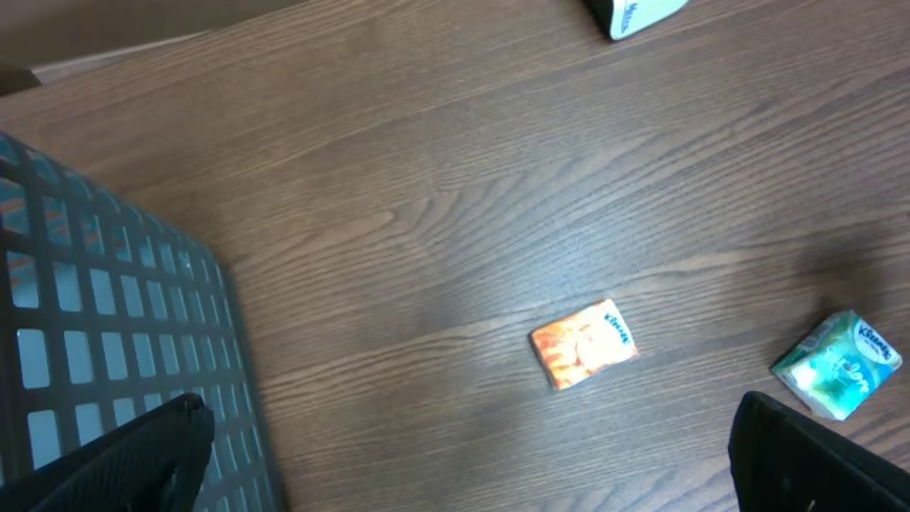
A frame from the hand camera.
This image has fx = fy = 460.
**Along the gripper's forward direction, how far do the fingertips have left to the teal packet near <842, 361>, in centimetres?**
20.3

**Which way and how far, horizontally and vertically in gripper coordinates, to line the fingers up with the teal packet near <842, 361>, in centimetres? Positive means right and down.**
28.9, 14.9

